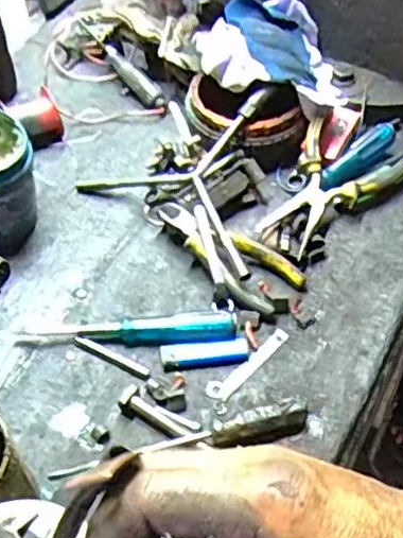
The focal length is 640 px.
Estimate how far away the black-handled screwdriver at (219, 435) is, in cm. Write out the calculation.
Opposite edges: (48, 476), (308, 417)
Actual size across the line of sight ≈ 22.1 cm
Apparent size = √((308 − 48)² + (476 − 417)²) = 267 px
Distance from the camera = focal length × actual size / apparent size = 640 × 22.1 / 267 = 53.0 cm
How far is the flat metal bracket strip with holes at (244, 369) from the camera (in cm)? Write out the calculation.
Opposite edges: (209, 397), (288, 334)
Actual size across the line of sight ≈ 9.3 cm
Apparent size = √((288 − 209)² + (397 − 334)²) = 101 px
Distance from the camera = focal length × actual size / apparent size = 640 × 9.3 / 101 = 58.9 cm
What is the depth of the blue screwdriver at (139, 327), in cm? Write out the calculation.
Opposite edges: (15, 341), (237, 323)
Actual size across the line of sight ≈ 20.3 cm
Apparent size = √((237 − 15)² + (341 − 323)²) = 223 px
Distance from the camera = focal length × actual size / apparent size = 640 × 20.3 / 223 = 58.3 cm
